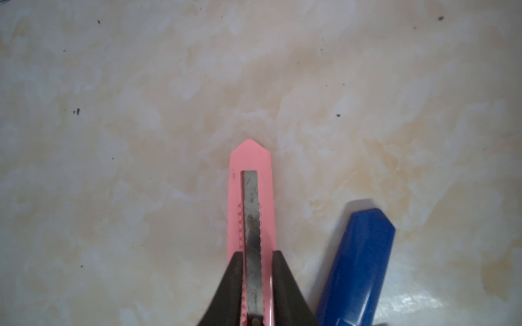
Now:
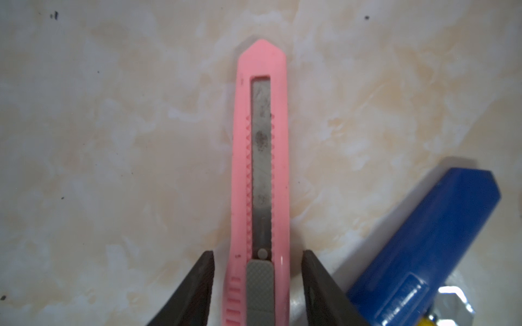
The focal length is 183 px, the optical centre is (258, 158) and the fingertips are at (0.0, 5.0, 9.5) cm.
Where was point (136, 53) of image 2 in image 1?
[145, 143]
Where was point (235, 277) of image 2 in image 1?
out of view
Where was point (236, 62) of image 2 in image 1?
[229, 158]
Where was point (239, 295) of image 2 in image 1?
out of view
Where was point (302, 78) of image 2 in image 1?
[285, 165]
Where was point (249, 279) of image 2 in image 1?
out of view
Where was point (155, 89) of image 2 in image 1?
[161, 174]
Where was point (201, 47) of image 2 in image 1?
[199, 139]
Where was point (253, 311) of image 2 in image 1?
out of view
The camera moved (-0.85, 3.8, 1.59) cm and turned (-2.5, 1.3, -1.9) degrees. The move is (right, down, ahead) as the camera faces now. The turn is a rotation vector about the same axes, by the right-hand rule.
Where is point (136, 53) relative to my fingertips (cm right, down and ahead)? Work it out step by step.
Same point in image 1: (145, 143)
Lens distortion: small
Corrected for the turn = (145, 143) rotated by (2.5, -1.3, 1.9) degrees = (139, 131)
Disparity in y = 131 - 53 = 78 px
Pixels from centre = 131 - 158 = -27 px
Depth = (focal length * move down - pixels from centre * move ahead) / disparity = (183 * 3.8 - (-27) * 1.59) / 78 = (695.4 - (-42.93)) / 78 = 738.33 / 78 = 9.5 cm
Right of the camera ~ -6.3 cm
Down from the camera ~ -5.1 cm
Offset = (right, down, depth) - fingertips = (-6.3, -5.1, 9.5) - (0.0, 5.0, 9.5) = (-6.3, -10.1, 0.0) cm
Would the fingertips close on that exact spot? no
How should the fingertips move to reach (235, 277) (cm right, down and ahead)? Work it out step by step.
Same point in image 1: out of view, so can't triangulate
Depth by eye ~ 8.9 cm
Right of the camera ~ -1.1 cm
Down from the camera ~ 5.4 cm
Offset = (right, down, depth) - fingertips = (-1.1, 5.4, 8.9) - (0.0, 5.0, 9.5) = (-1.1, 0.4, -0.6) cm
Would the fingertips close on that exact spot? yes
